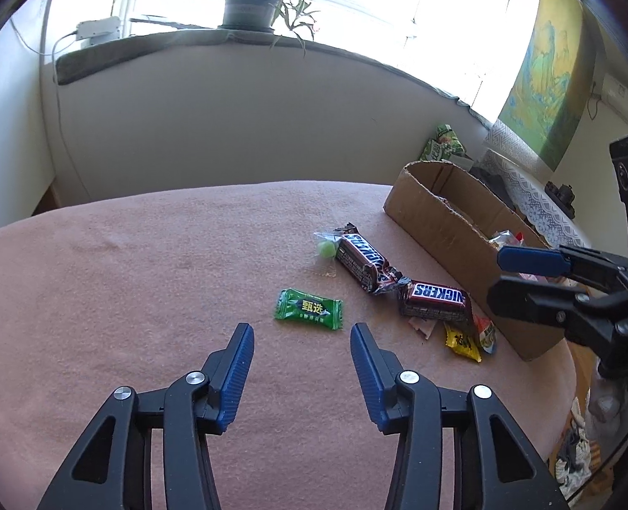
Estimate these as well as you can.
Q: In three-dimensional space, how far apart are the spot at pixel x=382, y=226 and the spot at pixel x=375, y=453? Roughly is fine.
A: 22 cm
Q: How far into the scene is the spot at pixel x=235, y=54, counting from the camera? Roughly is fine.
A: 41 cm
Q: Tell me how far into the scene the spot at pixel x=107, y=248 sits, measured from the camera. Roughly is fine.
A: 16 cm
Q: Which is the far one, the spot at pixel x=382, y=226 or the spot at pixel x=370, y=75?
A: the spot at pixel x=370, y=75
Q: Looking at this photo, is the spot at pixel x=341, y=211 or the spot at pixel x=513, y=183 farther from where the picture was taken?
A: the spot at pixel x=513, y=183
Q: Tell me how far it is between the spot at pixel x=370, y=75 and the spot at pixel x=107, y=248. Roughly is fine.
A: 72 cm
Q: Say how far the spot at pixel x=341, y=211 is from the spot at pixel x=235, y=54. Roughly is fine.
A: 46 cm
Q: Tell me the distance between the camera and the spot at pixel x=375, y=453. Roughly is fine.
A: 11 cm
